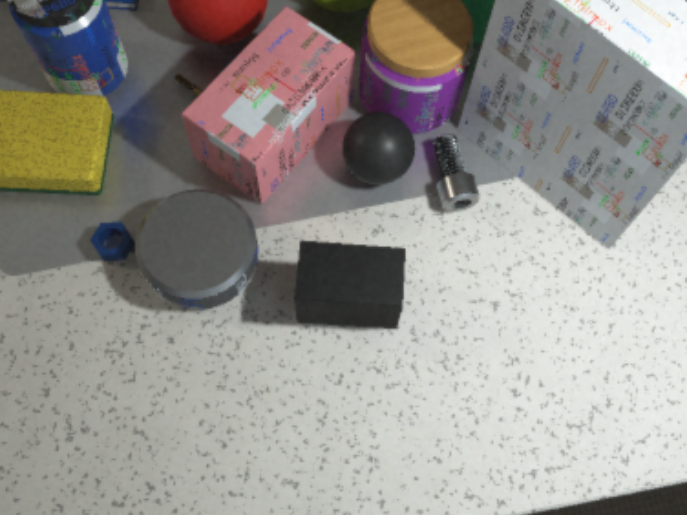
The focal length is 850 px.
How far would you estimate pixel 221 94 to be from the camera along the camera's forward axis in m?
0.624

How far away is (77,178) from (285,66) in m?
0.173

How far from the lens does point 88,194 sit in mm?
669

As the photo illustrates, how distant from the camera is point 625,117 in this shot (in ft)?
1.734

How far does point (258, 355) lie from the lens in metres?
0.630

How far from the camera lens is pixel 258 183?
0.634 metres

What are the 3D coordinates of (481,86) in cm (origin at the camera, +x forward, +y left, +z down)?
(62.5, -10.3, -12.8)

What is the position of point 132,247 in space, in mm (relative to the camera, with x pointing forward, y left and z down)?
(655, 157, -8)

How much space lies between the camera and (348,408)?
0.617 m

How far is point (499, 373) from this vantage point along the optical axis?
627mm

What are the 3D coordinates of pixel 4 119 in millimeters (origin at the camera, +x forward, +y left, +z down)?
(659, 251, -103)

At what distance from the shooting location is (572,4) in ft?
1.623

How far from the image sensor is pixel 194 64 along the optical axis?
714mm
